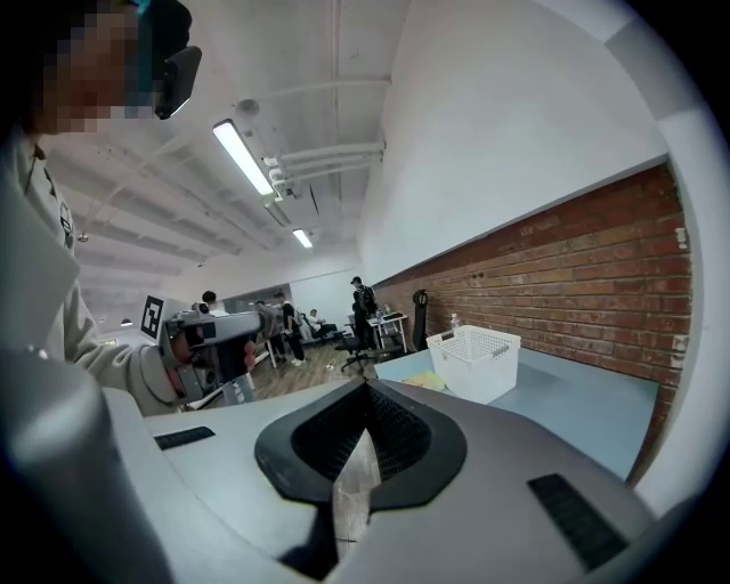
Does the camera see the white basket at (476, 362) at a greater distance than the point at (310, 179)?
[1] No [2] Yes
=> [1]
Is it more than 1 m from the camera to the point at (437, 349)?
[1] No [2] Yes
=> [1]
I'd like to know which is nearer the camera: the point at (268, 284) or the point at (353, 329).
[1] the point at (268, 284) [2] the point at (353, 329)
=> [2]
